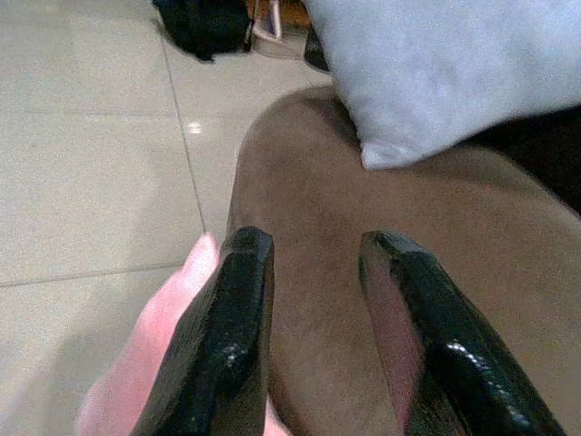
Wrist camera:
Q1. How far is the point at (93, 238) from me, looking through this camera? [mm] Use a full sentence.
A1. The point at (93, 238) appears at a camera distance of 757 mm.

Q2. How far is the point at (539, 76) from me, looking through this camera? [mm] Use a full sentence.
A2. The point at (539, 76) appears at a camera distance of 408 mm.

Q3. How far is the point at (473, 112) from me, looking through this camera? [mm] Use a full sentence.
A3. The point at (473, 112) appears at a camera distance of 409 mm.

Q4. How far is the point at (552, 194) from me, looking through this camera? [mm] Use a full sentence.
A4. The point at (552, 194) appears at a camera distance of 555 mm.

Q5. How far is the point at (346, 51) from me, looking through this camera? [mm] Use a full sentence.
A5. The point at (346, 51) appears at a camera distance of 417 mm.

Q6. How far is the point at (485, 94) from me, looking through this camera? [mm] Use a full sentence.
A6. The point at (485, 94) appears at a camera distance of 402 mm.

